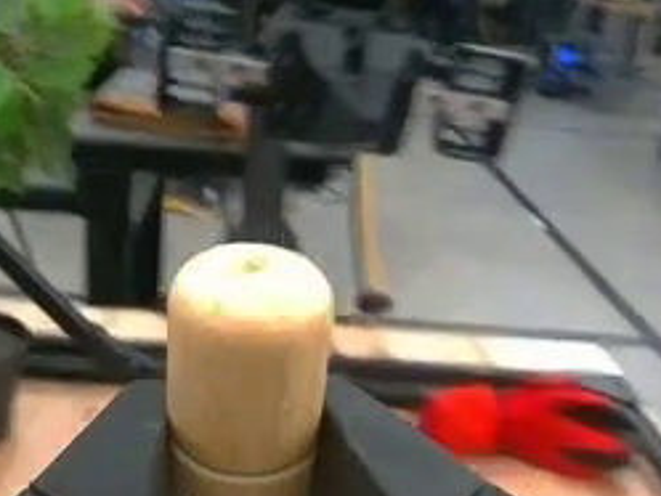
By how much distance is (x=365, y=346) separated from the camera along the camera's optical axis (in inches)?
39.18

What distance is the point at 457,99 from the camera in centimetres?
45.5

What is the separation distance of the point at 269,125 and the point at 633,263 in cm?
383.2

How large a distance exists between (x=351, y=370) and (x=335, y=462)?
0.842 meters

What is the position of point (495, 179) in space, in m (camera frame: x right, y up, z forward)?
(0.896, 0.389, 5.202)

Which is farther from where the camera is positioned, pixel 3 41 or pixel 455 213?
pixel 455 213

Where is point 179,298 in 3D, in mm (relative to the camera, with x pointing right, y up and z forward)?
(-15, -5, 84)

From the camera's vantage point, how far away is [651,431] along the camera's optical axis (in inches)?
34.44

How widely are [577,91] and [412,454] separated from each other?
7.119 metres

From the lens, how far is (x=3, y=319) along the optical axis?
0.769 meters

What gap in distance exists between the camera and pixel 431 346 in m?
1.022

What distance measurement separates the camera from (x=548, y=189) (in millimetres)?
5028

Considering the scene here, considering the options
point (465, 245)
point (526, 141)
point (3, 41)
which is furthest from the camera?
point (526, 141)

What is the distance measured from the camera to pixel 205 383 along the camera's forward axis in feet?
0.272

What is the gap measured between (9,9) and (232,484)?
55.4 centimetres

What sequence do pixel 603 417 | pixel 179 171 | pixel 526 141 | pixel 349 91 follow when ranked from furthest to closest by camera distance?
pixel 526 141
pixel 179 171
pixel 603 417
pixel 349 91

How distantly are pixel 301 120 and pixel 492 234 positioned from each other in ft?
12.707

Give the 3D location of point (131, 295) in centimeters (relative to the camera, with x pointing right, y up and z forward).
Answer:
(-33.4, -8.0, 140.7)

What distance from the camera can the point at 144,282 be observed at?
1.544 meters

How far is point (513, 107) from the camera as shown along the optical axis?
46.0cm

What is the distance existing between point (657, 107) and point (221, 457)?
7.093 metres

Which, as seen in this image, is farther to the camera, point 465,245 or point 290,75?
point 465,245

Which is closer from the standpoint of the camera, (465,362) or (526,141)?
(465,362)
